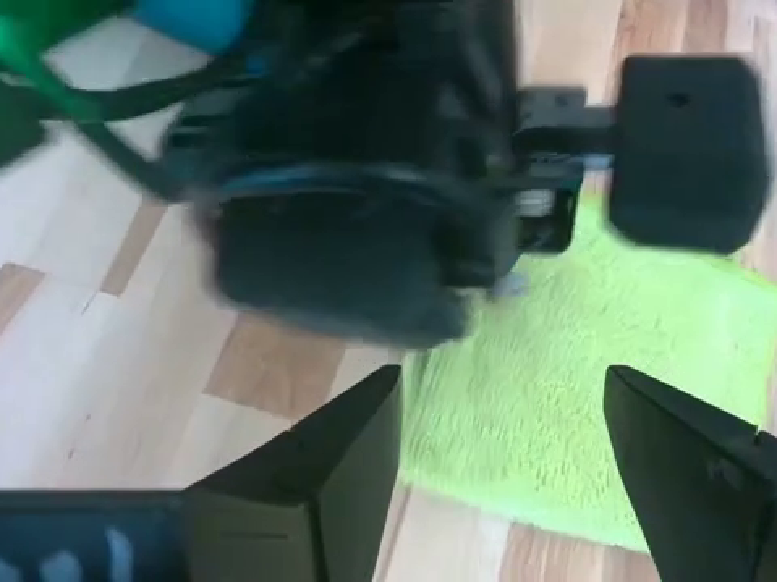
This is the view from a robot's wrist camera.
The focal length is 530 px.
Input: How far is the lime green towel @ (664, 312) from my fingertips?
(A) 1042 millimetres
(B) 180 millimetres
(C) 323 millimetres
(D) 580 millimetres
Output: (B)
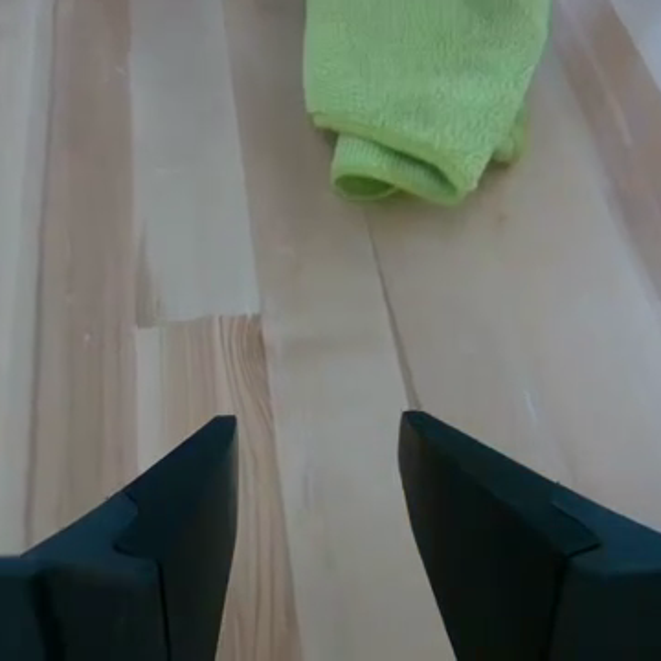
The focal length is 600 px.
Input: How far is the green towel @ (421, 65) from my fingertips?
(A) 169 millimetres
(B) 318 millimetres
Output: (A)
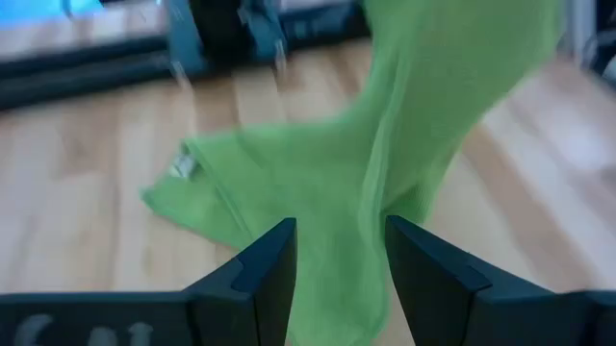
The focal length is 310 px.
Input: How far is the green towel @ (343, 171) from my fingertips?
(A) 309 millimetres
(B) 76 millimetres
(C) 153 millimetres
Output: (C)
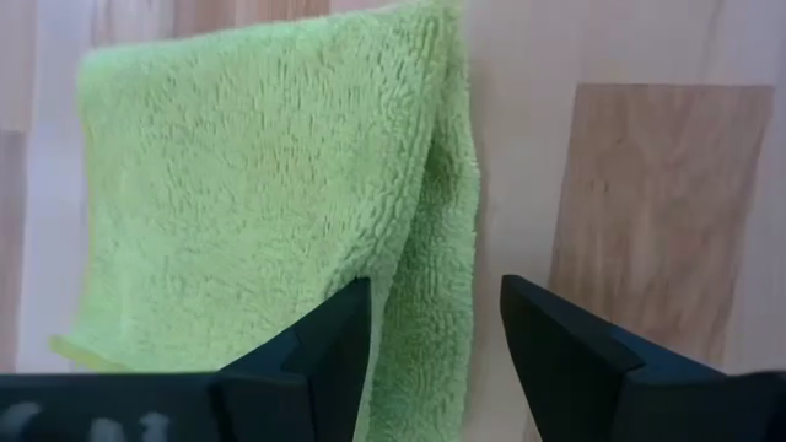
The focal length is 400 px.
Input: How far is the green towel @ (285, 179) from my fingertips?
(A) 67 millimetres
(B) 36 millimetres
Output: (A)
